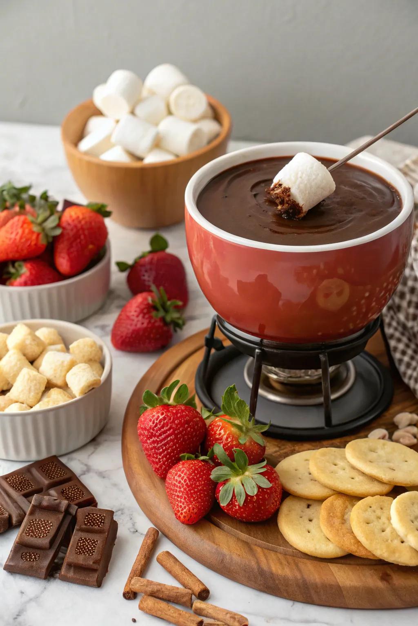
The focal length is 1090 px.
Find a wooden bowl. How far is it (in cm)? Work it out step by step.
Location: (138, 178)
Edge pixels: (70, 168), (223, 153)
Span in the image = √((223 - 70)² + (168 - 153)²) = 154 px
Actual span ≈ 12.8 cm
Depth = focal length · actual span / span in the image = 1090 · 12.8 / 154 = 90.6 cm
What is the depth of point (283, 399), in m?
0.735
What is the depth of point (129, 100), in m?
0.930
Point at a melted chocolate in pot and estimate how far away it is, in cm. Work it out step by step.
Location: (318, 226)
Edge pixels: (197, 201), (400, 207)
Span in the image = √((400 - 197)² + (207 - 201)²) = 203 px
Actual span ≈ 12.5 cm
Depth = focal length · actual span / span in the image = 1090 · 12.5 / 203 = 67.1 cm
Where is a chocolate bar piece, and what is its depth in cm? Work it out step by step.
Location: (41, 536)
Edge pixels: (21, 573), (60, 499)
Span in the image = √((60 - 21)² + (573 - 499)²) = 84 px
Actual span ≈ 4.8 cm
Depth = focal length · actual span / span in the image = 1090 · 4.8 / 84 = 62.3 cm
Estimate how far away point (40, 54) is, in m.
1.108
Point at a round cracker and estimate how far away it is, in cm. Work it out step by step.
Location: (343, 475)
Edge pixels: (311, 457), (383, 494)
Span in the image = √((383 - 311)² + (494 - 457)²) = 81 px
Actual span ≈ 4.9 cm
Depth = focal length · actual span / span in the image = 1090 · 4.9 / 81 = 65.9 cm
